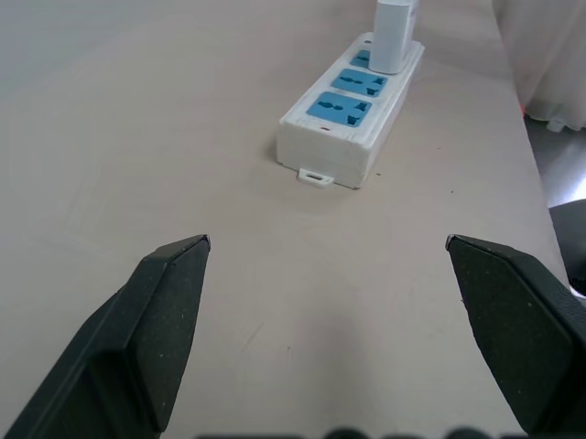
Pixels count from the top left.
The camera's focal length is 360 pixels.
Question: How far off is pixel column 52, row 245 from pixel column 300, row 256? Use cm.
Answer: About 12.5 centimetres

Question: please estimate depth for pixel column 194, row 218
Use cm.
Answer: About 19.7 centimetres

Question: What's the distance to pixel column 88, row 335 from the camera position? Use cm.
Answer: About 6.0 centimetres

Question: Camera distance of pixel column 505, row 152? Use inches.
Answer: About 9.9 inches

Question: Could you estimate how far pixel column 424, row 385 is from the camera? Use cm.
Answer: About 13.8 centimetres

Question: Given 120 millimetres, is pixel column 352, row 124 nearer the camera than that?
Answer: No

